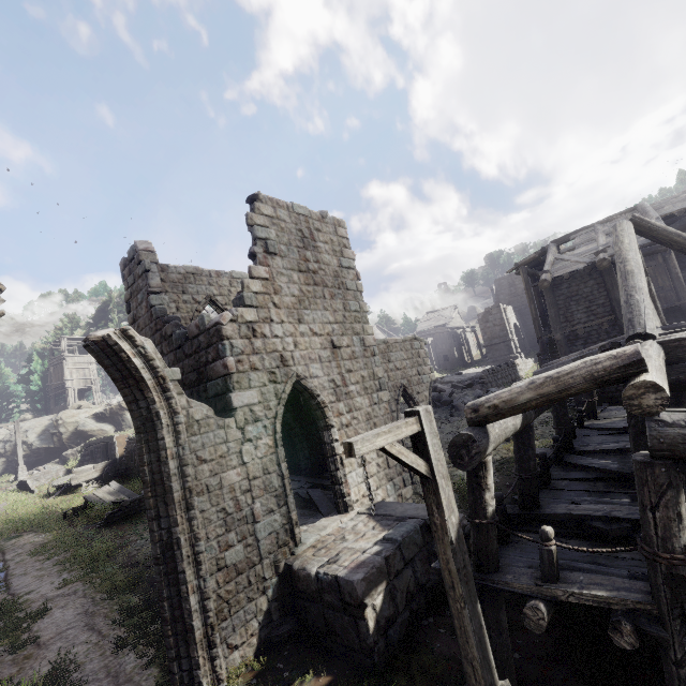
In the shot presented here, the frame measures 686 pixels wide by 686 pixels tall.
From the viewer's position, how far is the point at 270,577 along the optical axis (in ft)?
24.6

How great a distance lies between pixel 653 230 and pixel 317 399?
10149 mm

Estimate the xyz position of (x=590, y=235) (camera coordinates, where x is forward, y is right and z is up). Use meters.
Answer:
(19.80, 14.26, 6.22)

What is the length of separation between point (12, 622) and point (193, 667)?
668 centimetres

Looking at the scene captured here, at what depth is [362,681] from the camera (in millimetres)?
6047

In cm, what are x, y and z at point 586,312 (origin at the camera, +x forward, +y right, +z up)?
(1714, 1219, 153)

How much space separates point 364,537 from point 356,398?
4127mm

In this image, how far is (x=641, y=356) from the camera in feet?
13.8

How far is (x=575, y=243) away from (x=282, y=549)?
21986 mm

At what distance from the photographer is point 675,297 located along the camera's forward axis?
49.5ft

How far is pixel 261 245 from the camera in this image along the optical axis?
980 cm

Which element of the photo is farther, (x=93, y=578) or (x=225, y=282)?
(x=225, y=282)

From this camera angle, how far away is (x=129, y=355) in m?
6.51

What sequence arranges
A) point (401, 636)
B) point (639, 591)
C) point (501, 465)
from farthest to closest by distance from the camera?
point (501, 465)
point (401, 636)
point (639, 591)

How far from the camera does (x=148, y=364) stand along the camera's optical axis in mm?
6746

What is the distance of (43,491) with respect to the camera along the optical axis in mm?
22516

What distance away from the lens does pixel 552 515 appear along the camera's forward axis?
6.82 metres

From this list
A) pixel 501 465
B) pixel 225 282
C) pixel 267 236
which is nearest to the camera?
pixel 267 236

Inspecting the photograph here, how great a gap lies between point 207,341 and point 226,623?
597 cm

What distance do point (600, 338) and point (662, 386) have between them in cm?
1565

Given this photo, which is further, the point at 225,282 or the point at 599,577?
the point at 225,282

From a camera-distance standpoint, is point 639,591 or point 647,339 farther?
point 647,339

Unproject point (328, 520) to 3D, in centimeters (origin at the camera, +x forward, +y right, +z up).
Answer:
(935, -39, -484)
